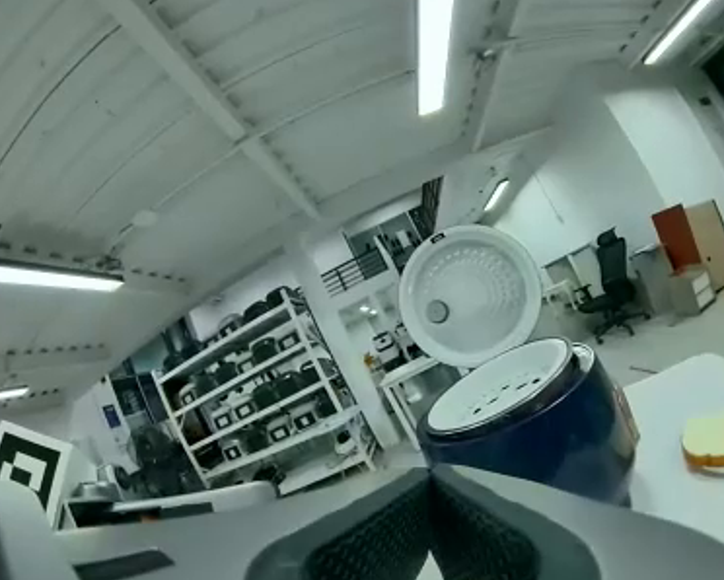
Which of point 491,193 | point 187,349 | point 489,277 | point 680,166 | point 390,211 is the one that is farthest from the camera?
point 390,211

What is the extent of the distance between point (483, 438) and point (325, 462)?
321.5 cm

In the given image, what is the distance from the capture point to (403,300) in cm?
57.0

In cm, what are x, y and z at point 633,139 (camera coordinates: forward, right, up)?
(205.0, 263.2, 166.0)

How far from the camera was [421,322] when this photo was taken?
0.56 m

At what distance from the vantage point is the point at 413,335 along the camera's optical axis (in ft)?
1.83

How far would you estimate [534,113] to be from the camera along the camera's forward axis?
3.07 metres

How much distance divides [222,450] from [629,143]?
5568mm

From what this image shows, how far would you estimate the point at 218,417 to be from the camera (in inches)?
124.76

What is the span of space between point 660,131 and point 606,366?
8.899 ft

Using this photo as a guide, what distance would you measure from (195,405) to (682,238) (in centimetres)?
548.3

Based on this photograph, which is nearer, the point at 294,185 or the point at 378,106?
the point at 378,106

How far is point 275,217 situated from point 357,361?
6.196ft

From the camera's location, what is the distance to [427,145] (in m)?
3.22

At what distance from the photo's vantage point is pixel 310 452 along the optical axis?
3299 millimetres

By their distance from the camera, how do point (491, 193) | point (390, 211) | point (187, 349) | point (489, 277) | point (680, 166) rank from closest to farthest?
point (489, 277) < point (680, 166) < point (187, 349) < point (491, 193) < point (390, 211)

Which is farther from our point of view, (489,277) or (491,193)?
(491,193)

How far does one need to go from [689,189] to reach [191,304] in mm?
6054

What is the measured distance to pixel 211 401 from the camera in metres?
3.43

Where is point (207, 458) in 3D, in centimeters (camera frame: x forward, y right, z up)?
(329.0, -202.6, -201.8)

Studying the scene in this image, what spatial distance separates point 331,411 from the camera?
116.75 inches

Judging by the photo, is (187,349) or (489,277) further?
(187,349)

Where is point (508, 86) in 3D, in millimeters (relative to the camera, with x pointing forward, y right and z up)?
(2493, 1387, 2153)
